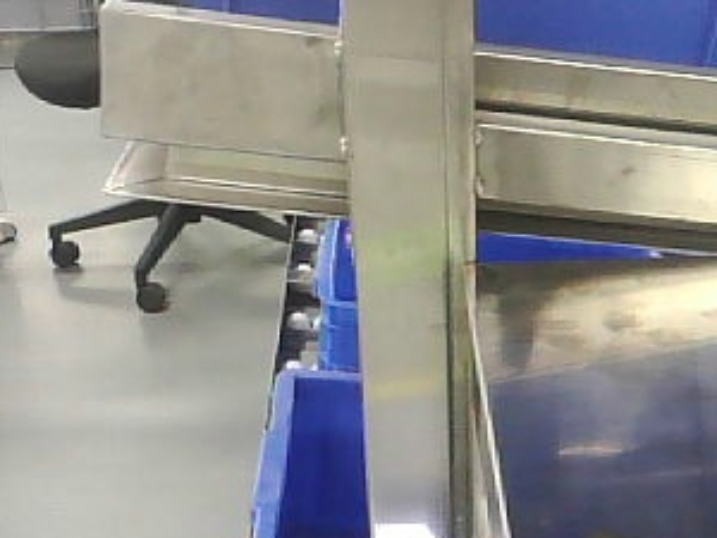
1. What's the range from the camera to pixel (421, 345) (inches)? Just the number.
24.5
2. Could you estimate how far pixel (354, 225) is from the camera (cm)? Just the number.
59.8
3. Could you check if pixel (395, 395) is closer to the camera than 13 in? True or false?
False.
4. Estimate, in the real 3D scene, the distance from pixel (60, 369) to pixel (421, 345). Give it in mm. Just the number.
1748
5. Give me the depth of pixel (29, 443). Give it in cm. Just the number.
200.5
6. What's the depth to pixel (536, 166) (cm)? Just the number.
60.1
